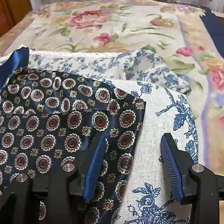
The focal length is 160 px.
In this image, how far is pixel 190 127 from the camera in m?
0.127

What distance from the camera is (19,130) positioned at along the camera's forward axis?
0.144 meters

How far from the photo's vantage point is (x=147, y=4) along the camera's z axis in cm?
92.3

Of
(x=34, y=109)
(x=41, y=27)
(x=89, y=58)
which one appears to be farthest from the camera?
(x=41, y=27)

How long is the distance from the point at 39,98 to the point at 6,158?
0.240ft

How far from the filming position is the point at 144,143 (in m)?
0.127

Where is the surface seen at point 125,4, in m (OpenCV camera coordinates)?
(0.075, -0.737, 0.944)

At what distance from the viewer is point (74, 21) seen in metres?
0.872

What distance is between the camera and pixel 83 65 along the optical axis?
1.862 feet

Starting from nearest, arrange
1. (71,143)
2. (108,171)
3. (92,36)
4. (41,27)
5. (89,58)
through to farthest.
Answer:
(108,171) → (71,143) → (89,58) → (92,36) → (41,27)

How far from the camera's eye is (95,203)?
0.328 feet

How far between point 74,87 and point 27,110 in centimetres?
5.6

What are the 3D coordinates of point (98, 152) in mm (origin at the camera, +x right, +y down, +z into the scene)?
(-9, 25, 98)

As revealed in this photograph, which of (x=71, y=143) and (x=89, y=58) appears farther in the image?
(x=89, y=58)

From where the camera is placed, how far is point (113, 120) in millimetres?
138

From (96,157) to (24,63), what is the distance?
0.561 ft

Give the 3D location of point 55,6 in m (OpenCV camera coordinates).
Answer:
(-0.487, -0.828, 1.050)

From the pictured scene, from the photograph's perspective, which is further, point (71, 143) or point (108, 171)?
point (71, 143)

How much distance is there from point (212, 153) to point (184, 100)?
305 mm

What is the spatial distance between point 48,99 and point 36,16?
3.913ft

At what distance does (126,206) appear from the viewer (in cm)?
10.2

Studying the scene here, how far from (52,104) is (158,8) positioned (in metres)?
1.039

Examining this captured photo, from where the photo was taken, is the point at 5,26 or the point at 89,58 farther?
the point at 5,26
